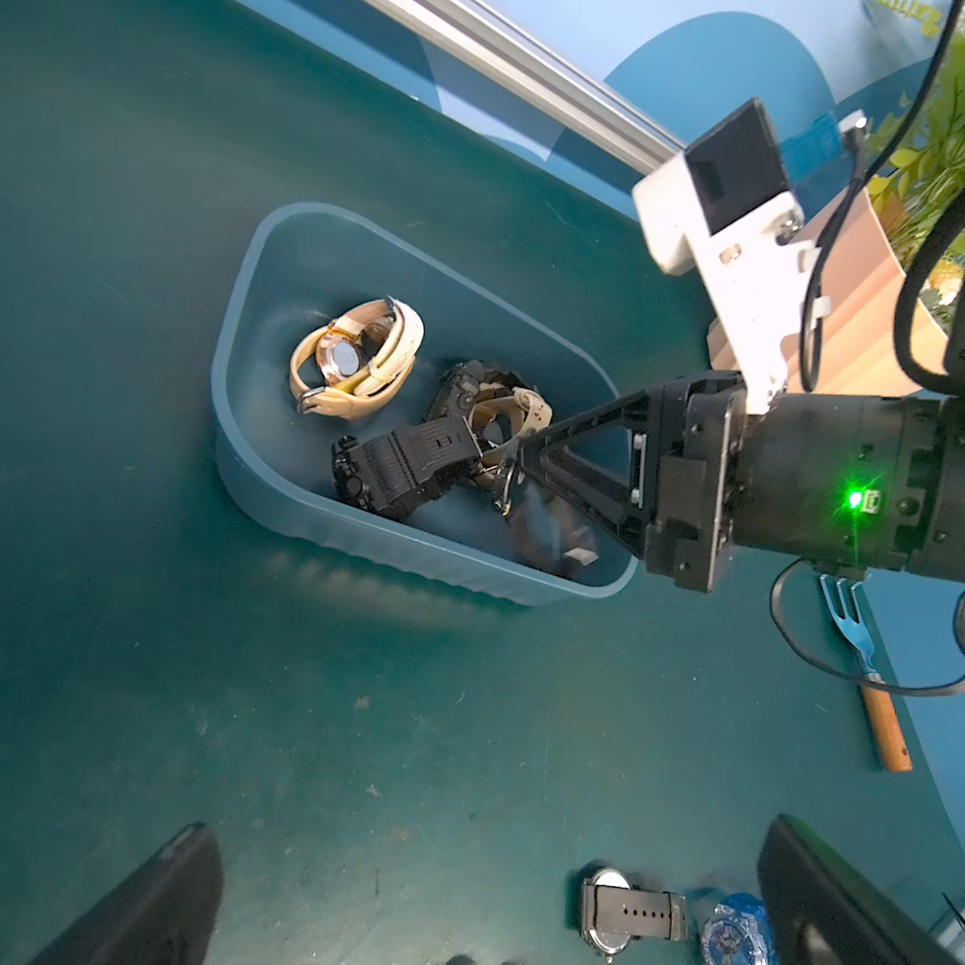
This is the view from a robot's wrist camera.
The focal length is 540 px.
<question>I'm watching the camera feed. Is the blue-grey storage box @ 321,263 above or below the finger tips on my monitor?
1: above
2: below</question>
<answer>1: above</answer>
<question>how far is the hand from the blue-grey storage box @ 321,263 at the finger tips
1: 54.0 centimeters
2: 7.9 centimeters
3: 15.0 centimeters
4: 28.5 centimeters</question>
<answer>4: 28.5 centimeters</answer>
